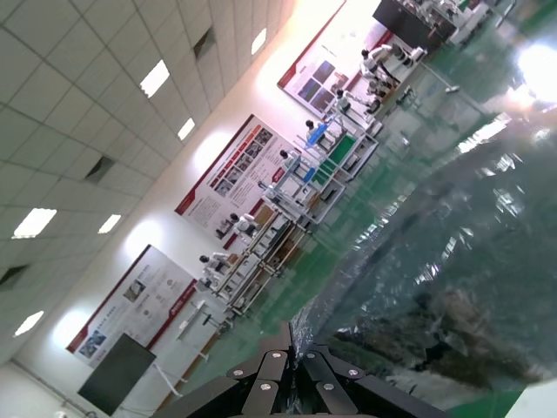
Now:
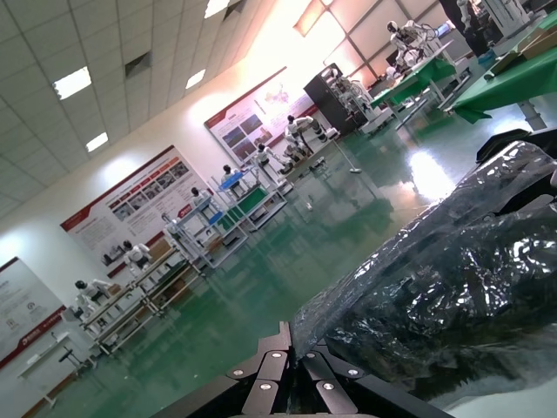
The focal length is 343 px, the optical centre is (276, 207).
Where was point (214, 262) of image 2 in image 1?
[317, 218]
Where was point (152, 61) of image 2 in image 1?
[216, 35]
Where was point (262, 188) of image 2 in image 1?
[349, 135]
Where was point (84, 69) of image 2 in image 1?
[161, 62]
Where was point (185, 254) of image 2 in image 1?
[288, 216]
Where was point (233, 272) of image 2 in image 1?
[338, 224]
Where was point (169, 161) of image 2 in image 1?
[252, 130]
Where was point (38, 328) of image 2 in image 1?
[180, 300]
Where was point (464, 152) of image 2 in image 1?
out of view
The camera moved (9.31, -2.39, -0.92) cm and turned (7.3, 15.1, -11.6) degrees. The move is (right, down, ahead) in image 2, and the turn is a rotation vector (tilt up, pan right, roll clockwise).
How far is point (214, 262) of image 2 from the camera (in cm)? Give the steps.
Same point in image 1: (317, 218)
Lens distortion: small
With the camera's turn undone = (317, 218) rotated by (-7.3, -15.1, 11.6) degrees = (219, 261)
Disparity in x = 219 - 214 = 5 px, too small to triangulate
Depth ~ 715.1 cm
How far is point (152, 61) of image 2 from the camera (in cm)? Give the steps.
Same point in image 1: (216, 35)
Lens distortion: small
With the camera's turn undone = (216, 35) rotated by (-7.3, -15.1, 11.6) degrees = (157, 59)
Disparity in x = 157 - 152 = 5 px, too small to triangulate
Depth ~ 600.6 cm
